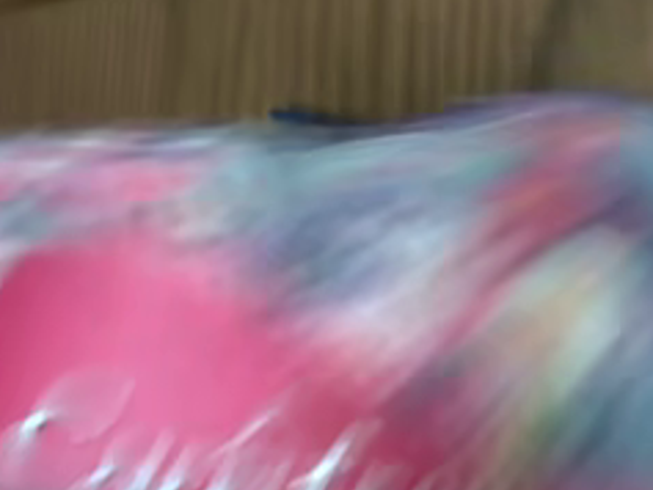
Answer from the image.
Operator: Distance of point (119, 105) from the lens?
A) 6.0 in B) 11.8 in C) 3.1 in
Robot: B)
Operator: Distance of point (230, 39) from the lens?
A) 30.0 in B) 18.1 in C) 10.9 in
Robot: C)
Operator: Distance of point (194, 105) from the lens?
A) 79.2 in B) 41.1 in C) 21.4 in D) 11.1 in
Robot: D)
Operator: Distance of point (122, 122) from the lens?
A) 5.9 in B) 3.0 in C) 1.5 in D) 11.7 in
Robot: D)
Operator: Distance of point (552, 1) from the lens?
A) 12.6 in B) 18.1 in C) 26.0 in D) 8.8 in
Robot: D)
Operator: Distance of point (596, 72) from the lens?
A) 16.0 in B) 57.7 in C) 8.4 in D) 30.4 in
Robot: C)
